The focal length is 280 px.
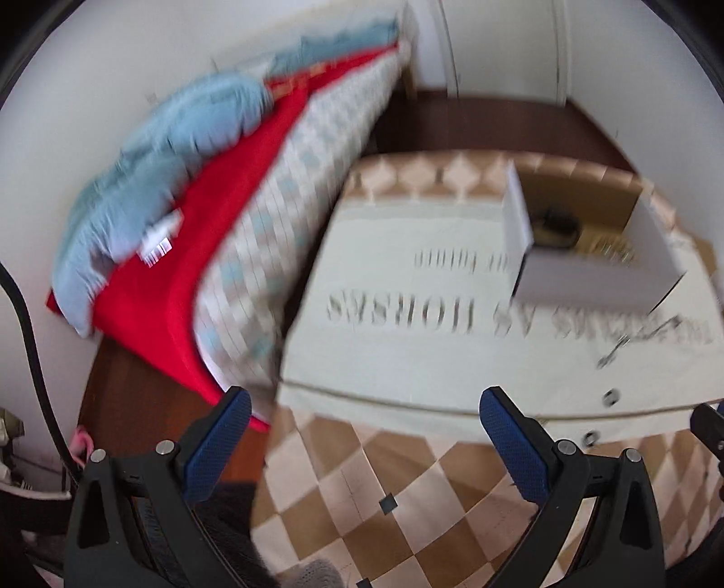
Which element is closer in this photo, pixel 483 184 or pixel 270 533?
pixel 270 533

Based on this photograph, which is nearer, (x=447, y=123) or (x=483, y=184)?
(x=483, y=184)

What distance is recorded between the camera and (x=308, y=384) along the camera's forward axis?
0.792ft

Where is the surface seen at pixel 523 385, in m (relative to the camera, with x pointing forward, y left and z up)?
(0.190, -0.128, -0.063)

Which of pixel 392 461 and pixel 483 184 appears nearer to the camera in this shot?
pixel 392 461

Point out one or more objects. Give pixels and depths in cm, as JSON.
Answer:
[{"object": "bed", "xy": [254, 190], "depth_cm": 39.2}]

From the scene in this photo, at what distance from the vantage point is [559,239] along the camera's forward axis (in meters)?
0.244

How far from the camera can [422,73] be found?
143.6 centimetres

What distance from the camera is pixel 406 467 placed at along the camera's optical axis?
18.4 centimetres

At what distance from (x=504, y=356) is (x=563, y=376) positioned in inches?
2.25

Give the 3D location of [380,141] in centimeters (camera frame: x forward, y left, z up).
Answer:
(130.7, -9.3, 88.9)

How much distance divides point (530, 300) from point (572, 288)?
0.042 m

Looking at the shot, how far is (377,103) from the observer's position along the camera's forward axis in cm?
67.4

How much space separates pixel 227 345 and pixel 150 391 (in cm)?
94.3

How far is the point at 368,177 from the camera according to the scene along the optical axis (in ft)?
1.252

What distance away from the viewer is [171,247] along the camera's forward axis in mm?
342

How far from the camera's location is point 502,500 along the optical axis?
149 millimetres

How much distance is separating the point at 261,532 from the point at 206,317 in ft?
0.808
